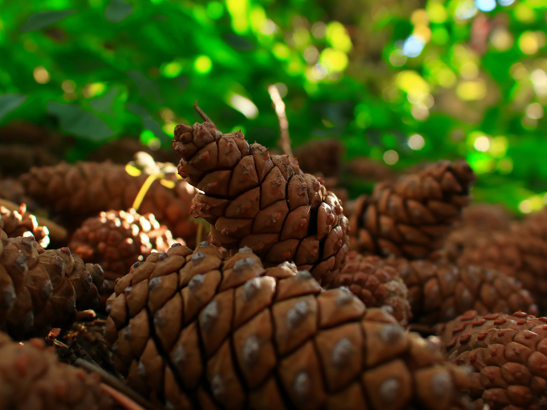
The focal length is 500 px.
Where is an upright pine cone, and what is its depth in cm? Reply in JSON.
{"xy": [261, 201], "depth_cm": 14.3}
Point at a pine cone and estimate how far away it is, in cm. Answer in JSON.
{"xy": [273, 348], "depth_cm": 11.2}
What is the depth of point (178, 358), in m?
0.117
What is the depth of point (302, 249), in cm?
14.7
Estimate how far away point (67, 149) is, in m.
0.312
